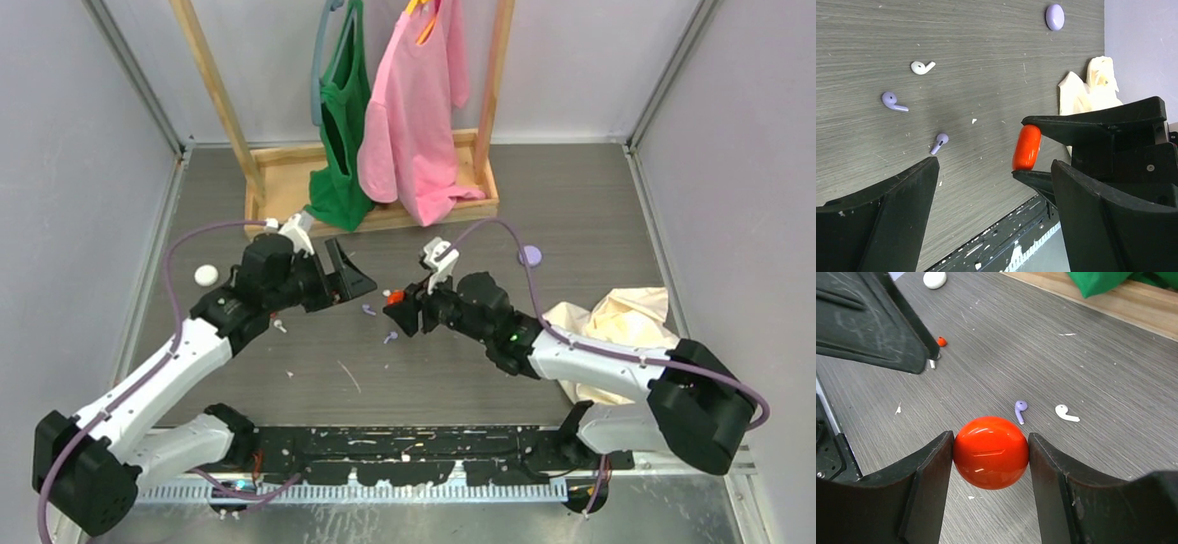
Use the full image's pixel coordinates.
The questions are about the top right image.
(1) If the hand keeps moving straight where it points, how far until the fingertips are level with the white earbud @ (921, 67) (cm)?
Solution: 15.7 cm
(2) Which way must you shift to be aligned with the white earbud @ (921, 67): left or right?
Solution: left
